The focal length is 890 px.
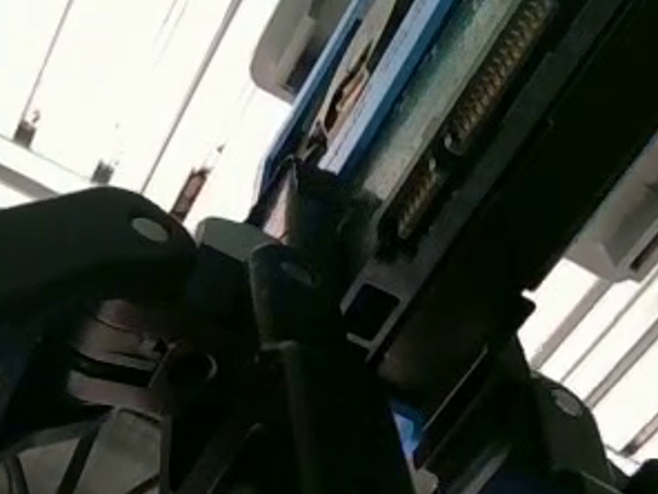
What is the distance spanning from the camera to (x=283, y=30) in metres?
0.382

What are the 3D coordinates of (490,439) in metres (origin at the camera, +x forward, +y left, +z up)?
(0.127, -0.023, -0.028)

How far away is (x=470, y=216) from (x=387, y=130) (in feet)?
0.164

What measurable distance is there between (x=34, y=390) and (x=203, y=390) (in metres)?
0.021

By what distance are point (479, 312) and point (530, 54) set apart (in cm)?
3.7

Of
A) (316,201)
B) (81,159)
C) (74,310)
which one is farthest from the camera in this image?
(81,159)

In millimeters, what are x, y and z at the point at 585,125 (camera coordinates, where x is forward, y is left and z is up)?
(113, -32, 15)

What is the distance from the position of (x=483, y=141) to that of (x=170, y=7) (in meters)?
0.298

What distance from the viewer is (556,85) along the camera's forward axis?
112mm

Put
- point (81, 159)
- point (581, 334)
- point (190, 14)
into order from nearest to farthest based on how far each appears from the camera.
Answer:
point (190, 14) < point (81, 159) < point (581, 334)

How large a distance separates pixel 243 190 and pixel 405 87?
267mm

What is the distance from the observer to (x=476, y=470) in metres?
0.126

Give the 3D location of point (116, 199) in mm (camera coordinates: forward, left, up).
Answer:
(113, 27, 6)

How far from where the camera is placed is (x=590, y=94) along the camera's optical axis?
11.0 cm

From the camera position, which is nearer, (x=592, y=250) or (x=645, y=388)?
(x=592, y=250)

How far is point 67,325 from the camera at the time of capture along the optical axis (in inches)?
4.05

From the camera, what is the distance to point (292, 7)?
14.92 inches

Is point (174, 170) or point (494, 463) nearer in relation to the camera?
point (494, 463)

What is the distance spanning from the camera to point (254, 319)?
0.361 feet

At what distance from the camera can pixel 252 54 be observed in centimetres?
39.6

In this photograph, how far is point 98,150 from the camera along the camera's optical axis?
1.377 ft

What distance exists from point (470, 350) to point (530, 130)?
0.035 m

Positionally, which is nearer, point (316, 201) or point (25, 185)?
point (316, 201)
